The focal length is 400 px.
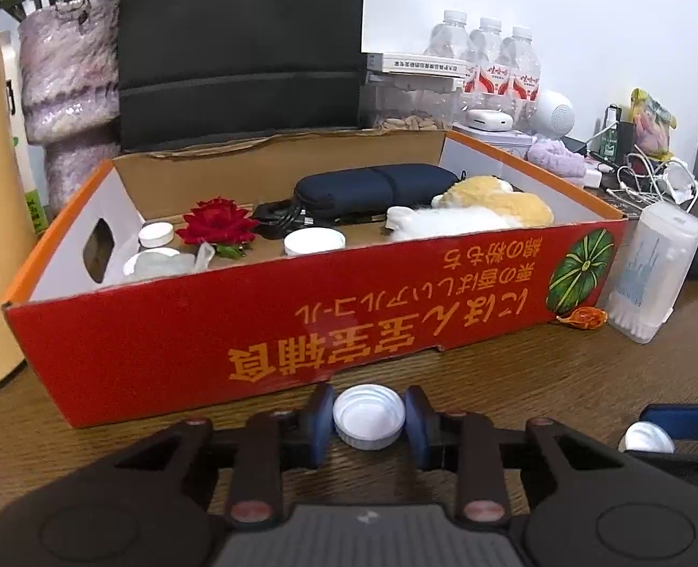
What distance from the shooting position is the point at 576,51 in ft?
1.733

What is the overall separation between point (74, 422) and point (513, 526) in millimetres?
178

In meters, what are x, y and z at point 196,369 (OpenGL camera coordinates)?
(-0.061, -0.034, -0.148)

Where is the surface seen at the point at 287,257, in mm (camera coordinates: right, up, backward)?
(-21, 9, -136)

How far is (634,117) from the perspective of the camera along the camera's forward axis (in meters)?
0.595

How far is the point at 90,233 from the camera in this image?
0.674 ft

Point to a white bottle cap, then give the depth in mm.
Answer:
[368,409], 147 mm

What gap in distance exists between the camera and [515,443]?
3.46 inches

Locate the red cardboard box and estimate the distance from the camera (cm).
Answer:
[273, 337], 15.3 cm

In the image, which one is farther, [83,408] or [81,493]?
[83,408]

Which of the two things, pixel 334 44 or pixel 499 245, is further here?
pixel 334 44

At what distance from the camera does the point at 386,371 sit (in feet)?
0.609

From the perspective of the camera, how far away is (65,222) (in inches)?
6.94

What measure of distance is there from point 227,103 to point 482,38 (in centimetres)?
37.6

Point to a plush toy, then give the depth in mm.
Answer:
[481,213], 230 mm

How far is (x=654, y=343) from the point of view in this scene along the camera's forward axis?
205 millimetres

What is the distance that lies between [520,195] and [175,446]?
0.257m

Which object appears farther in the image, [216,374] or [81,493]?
[216,374]

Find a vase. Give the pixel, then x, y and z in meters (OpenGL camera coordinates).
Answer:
(70,76), at (-0.274, 0.203, -0.274)

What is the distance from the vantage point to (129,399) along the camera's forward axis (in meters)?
0.144

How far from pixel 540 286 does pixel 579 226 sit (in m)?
0.040

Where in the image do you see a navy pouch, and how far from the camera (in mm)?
[374, 189], 311 mm

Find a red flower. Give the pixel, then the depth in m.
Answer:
[216,226], 0.269 m
